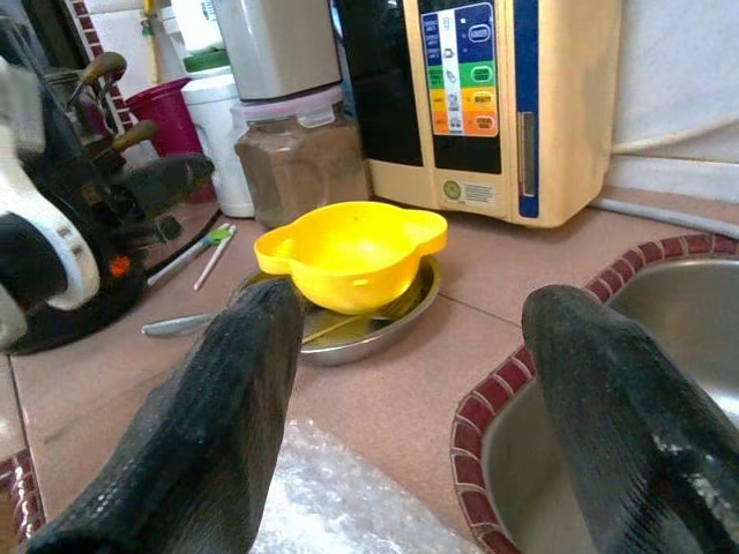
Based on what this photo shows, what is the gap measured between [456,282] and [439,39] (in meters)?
0.201

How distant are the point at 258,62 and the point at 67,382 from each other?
1.075 feet

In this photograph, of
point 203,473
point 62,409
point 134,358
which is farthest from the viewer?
point 134,358

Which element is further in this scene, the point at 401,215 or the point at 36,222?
the point at 401,215

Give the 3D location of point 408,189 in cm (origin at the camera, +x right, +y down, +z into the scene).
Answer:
(3.9, -8.6, 48.7)

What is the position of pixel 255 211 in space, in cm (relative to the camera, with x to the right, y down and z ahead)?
(-13.6, -7.1, 54.9)

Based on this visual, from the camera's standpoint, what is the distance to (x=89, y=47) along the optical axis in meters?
0.712

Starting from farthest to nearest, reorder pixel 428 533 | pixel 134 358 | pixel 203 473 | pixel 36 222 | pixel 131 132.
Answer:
pixel 131 132 > pixel 134 358 > pixel 36 222 > pixel 428 533 > pixel 203 473

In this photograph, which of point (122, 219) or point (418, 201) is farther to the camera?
point (418, 201)

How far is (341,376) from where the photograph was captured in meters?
0.309

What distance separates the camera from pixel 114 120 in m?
0.726

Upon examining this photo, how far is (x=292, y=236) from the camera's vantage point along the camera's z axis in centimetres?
37.2

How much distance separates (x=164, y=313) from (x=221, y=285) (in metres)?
0.058

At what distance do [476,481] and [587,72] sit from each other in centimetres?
31.2

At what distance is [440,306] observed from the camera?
36.1cm

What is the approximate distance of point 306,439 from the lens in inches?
8.31

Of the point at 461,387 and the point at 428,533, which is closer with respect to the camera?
the point at 428,533

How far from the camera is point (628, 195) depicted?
47.2 cm

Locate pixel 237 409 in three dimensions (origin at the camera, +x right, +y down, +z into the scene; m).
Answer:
(-0.017, 0.018, 0.061)

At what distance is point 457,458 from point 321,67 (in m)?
0.399

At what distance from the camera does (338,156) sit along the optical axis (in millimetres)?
480

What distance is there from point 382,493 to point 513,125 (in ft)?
0.981

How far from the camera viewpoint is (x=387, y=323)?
1.094 feet
